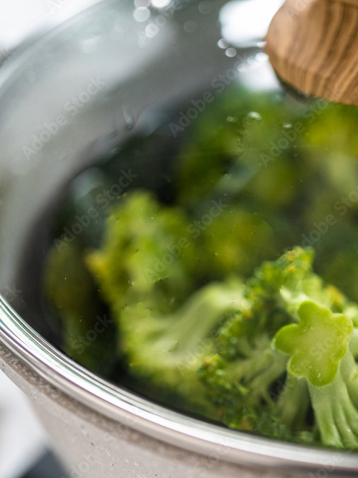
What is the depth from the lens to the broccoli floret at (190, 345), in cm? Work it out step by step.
Edge pixels: (120, 310), (247, 310)
Real size across the line of sight ≈ 3.3 cm
Size in pixels = 247 − 120 = 127 px
Focal length ≈ 1500 px
Depth = focal length × real size / size in pixels = 1500 × 3.3 / 127 = 39.0 cm
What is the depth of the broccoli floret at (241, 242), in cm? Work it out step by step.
Edge pixels: (203, 245), (281, 245)
Real size across the line of sight ≈ 2.0 cm
Size in pixels = 281 − 203 = 78 px
Depth = focal length × real size / size in pixels = 1500 × 2.0 / 78 = 38.5 cm
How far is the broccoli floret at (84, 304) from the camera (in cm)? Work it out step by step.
Edge pixels: (57, 240), (106, 373)
Real size across the line of sight ≈ 3.6 cm
Size in pixels = √((106 − 57)² + (373 − 240)²) = 142 px
Depth = focal length × real size / size in pixels = 1500 × 3.6 / 142 = 38.0 cm
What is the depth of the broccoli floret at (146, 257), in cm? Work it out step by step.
Edge pixels: (139, 191), (139, 296)
Real size across the line of sight ≈ 2.8 cm
Size in pixels = 296 − 191 = 105 px
Depth = focal length × real size / size in pixels = 1500 × 2.8 / 105 = 40.0 cm
